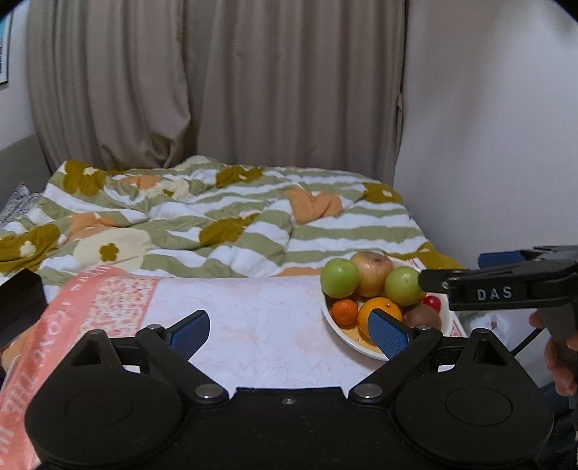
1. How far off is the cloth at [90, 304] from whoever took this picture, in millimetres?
348 mm
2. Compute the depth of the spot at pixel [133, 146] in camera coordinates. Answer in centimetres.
117.6 cm
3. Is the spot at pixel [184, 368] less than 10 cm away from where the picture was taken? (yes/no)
Yes
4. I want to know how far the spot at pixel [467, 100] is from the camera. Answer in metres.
0.713 m
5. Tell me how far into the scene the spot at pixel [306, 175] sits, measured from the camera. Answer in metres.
1.270 m
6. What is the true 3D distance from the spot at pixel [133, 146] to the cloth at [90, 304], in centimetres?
116.1 cm
